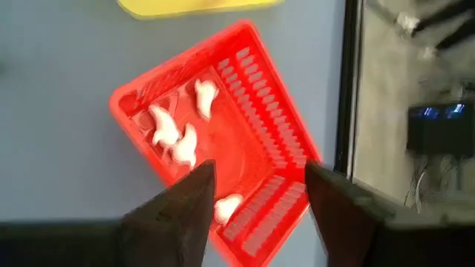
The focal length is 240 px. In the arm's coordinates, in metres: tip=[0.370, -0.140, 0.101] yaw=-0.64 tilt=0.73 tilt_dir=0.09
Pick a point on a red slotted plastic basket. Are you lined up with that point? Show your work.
Red slotted plastic basket: at (253, 137)
Where the gripper would land if it went straight down: (180, 167)
Offset right in the image ≈ 0.074 m
Offset up in the image ≈ 0.028 m
Image right, in the arm's axes = (cos(yaw), sin(yaw)) = (cos(-0.64), sin(-0.64)) = (0.802, -0.597)
Image up, in the arm's axes = (-sin(yaw), cos(yaw)) = (0.597, 0.802)
Move = offset right * image right + offset up * image up = 0.074 * (0.802, -0.597) + 0.028 * (0.597, 0.802) = (0.076, -0.022) m
Target = tip + move = (0.370, -0.140) + (0.076, -0.022) = (0.446, -0.162) m
Length of the move = sqrt(0.076^2 + (-0.022)^2) = 0.079 m
Lined up (within 0.02 m)? 0.079 >= 0.02, so no
